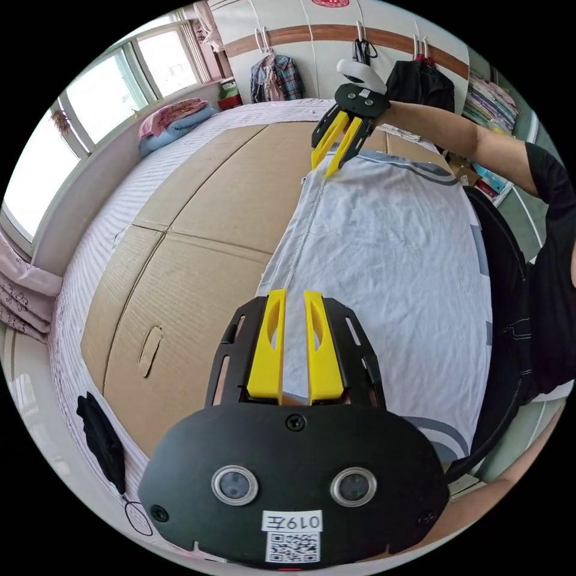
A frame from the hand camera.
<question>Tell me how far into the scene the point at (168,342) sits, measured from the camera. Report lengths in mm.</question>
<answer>254 millimetres</answer>
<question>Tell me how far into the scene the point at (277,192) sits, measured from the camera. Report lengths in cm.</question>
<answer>34 centimetres</answer>
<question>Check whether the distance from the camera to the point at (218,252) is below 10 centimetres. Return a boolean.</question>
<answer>False</answer>
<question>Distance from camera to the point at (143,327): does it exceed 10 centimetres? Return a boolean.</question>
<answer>True</answer>
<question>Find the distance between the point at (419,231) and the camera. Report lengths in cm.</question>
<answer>25 centimetres</answer>
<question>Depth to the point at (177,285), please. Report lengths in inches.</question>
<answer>12 inches</answer>
